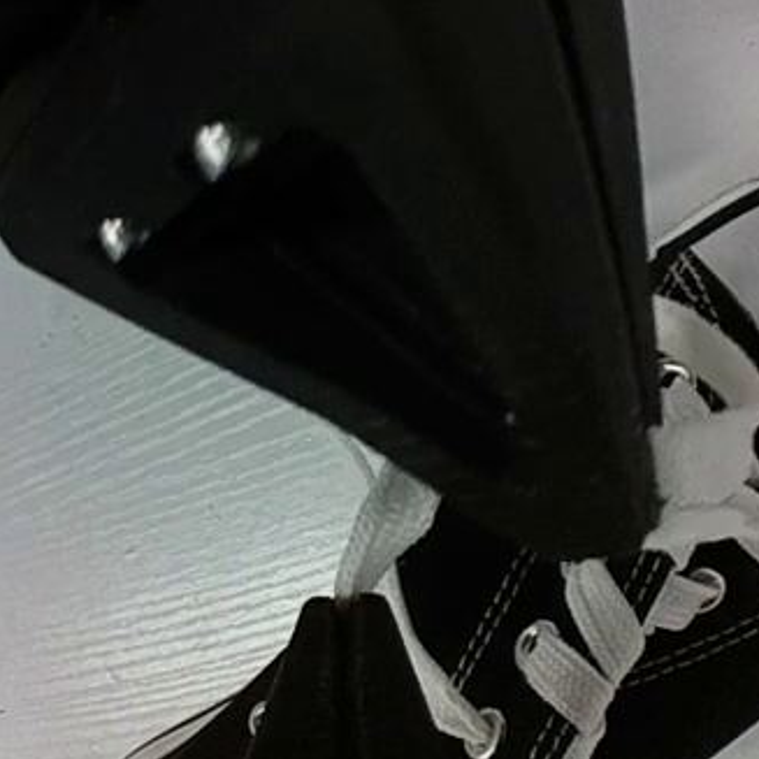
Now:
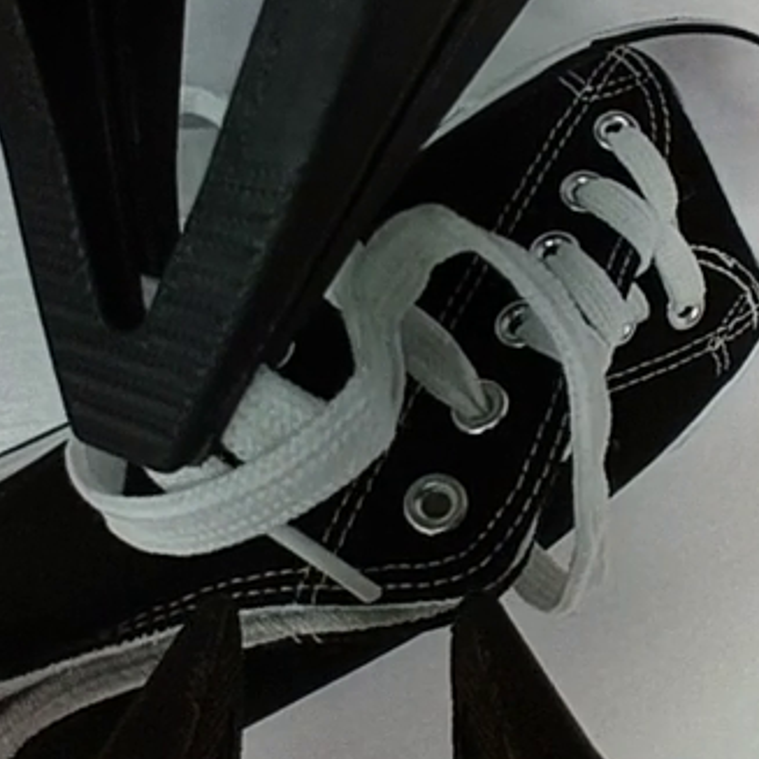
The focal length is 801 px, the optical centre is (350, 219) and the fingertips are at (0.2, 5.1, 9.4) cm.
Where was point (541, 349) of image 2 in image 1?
[538, 682]
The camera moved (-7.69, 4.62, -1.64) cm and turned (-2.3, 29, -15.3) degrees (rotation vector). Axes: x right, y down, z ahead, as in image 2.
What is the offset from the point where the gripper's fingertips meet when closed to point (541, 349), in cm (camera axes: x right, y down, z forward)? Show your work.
In image 1: (538, 682)
Lens distortion: noticeable, but triangulation still works here
Corrected for the turn = (538, 682) rotated by (2.3, -29, 15.3) degrees = (-3, 640)
Disparity in x = -3 - 541 = -544 px
Pixels from centre = -3 - 350 = -353 px
Depth = (focal length × move right - pixels from centre × move ahead) / disparity = (801 × (-7.69) - (-353) × (-1.64)) / (-544) = (-6159.69 - 578.92) / (-544) = -6738.61 / (-544) = 12.4 cm
Right of the camera ≈ 3.1 cm
Down from the camera ≈ 2.1 cm
From the fingertips = (right, down, depth) - fingertips = (3.1, 2.1, 12.4) - (0.2, 5.1, 9.4) = (2.9, -3.0, 3.0) cm
If I closed now, would that point be between the fingertips? no
